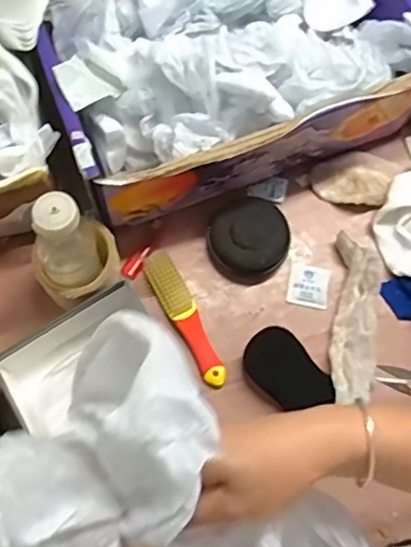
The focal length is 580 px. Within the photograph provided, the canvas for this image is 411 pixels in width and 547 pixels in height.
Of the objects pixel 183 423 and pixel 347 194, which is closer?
pixel 183 423

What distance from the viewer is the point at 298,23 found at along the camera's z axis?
0.698m

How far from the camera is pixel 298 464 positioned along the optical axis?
1.245ft

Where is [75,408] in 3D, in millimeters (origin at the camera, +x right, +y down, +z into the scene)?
(-88, 91, 393)

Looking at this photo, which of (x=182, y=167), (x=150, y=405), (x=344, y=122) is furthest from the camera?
(x=344, y=122)

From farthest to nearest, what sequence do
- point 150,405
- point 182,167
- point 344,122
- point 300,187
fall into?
point 300,187, point 344,122, point 182,167, point 150,405

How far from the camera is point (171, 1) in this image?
635 millimetres

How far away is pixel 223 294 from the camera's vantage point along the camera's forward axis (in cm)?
67.4

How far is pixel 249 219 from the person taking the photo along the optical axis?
25.75 inches

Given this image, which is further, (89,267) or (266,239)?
(266,239)

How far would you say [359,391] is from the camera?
0.604 meters

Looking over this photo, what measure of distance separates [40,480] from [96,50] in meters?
0.457

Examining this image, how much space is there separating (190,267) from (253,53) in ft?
0.824

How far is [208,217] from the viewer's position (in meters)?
0.711

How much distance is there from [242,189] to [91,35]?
0.260 metres

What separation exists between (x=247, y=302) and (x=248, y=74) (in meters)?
0.255

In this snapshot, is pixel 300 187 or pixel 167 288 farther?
pixel 300 187

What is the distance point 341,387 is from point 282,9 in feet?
1.456

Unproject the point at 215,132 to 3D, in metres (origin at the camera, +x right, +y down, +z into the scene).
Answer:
(0.010, -0.144, 0.577)

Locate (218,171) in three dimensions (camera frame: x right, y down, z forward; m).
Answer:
(0.014, -0.114, 0.636)

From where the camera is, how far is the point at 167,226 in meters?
0.698

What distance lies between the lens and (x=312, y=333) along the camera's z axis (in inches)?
25.96

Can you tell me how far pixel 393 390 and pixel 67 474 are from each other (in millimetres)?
384
